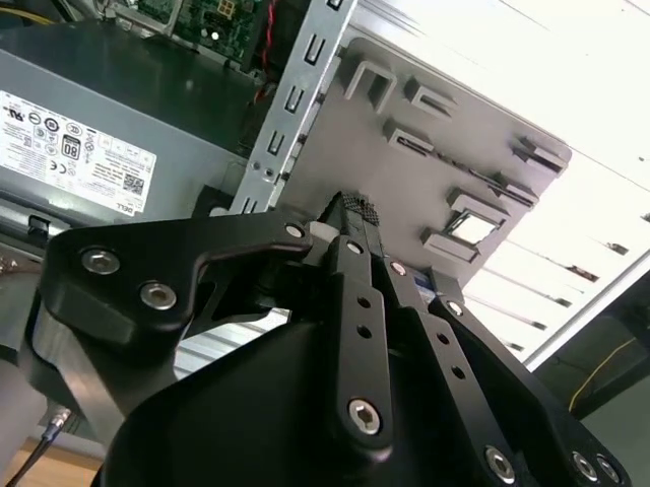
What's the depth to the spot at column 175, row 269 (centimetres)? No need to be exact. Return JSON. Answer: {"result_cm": 8}
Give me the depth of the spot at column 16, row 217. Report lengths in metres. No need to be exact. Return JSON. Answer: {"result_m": 0.22}
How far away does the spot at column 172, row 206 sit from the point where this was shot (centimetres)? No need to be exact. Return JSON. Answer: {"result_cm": 22}
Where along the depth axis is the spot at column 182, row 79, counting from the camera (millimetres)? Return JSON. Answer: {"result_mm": 253}
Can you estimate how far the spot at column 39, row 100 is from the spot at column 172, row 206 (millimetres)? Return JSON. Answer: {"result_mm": 79}
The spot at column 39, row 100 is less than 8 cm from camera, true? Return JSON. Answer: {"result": false}
